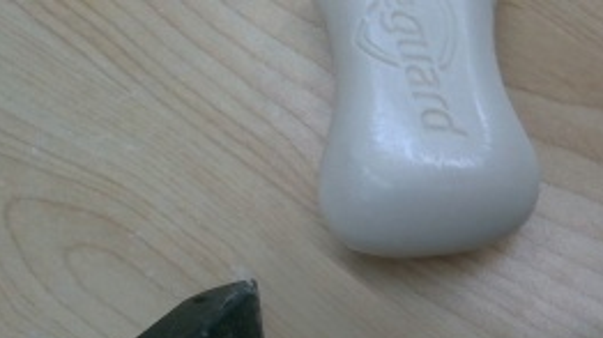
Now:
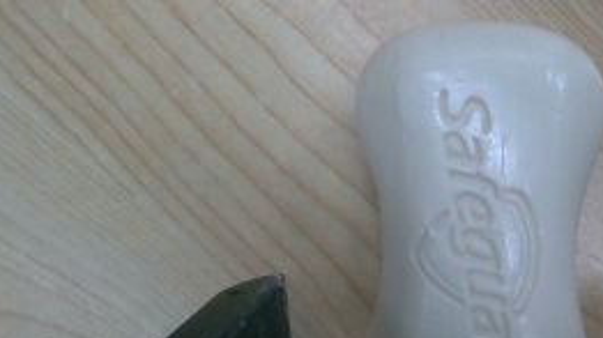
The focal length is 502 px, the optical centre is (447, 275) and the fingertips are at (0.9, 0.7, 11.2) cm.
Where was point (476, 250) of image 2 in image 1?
[403, 27]
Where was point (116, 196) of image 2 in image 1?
[115, 93]
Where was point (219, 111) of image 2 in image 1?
[199, 19]
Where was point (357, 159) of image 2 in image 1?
[315, 39]
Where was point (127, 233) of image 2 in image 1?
[125, 120]
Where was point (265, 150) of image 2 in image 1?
[238, 42]
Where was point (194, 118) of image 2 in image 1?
[178, 26]
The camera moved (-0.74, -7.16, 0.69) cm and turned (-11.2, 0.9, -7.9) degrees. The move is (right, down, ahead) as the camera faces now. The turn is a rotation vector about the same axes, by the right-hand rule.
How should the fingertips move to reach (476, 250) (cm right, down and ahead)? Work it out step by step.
Same point in image 1: (403, 27)
Lens distortion: small
With the camera's turn undone = (403, 27) rotated by (11.2, -0.9, 7.9) degrees = (435, -115)
Disparity in y = -115 − 250 = -365 px
Pixels from centre = -115 − 275 = -390 px
Depth = (focal length × move down − pixels from centre × move ahead) ÷ disparity = (502 × (-7.16) − (-390) × 0.69) ÷ (-365) = (-3594.32 − (-269.1)) ÷ (-365) = -3325.22 ÷ (-365) = 9.1 cm
Right of the camera = (x − centre x) × depth ÷ focal length = (476 − 447) × 9.1 ÷ 502 = 0.5 cm
Down from the camera = (y − centre y) × depth ÷ focal length = (250 − 275) × 9.1 ÷ 502 = -0.5 cm
From the fingertips = (right, down, depth) − fingertips = (0.5, -0.5, 9.1) − (0.9, 0.7, 11.2) = (-0.4, -1.2, -2.1) cm
Between the fingers? maybe
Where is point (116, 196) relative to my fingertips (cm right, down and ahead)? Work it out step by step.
Same point in image 1: (115, 93)
Lens distortion: small
With the camera's turn undone = (115, 93) rotated by (11.2, -0.9, 7.9) degrees = (105, -83)
Disparity in y = -83 − 196 = -279 px
Pixels from centre = -83 − 275 = -358 px
Depth = (focal length × move down − pixels from centre × move ahead) ÷ disparity = (502 × (-7.16) − (-358) × 0.69) ÷ (-279) = (-3594.32 − (-247.02)) ÷ (-279) = -3347.3 ÷ (-279) = 12.0 cm
Right of the camera = (x − centre x) × depth ÷ focal length = (116 − 447) × 12.0 ÷ 502 = -7.9 cm
Down from the camera = (y − centre y) × depth ÷ focal length = (196 − 275) × 12.0 ÷ 502 = -1.9 cm
From the fingertips = (right, down, depth) − fingertips = (-7.9, -1.9, 12.0) − (0.9, 0.7, 11.2) = (-8.8, -2.6, 0.8) cm
Between the fingers? no
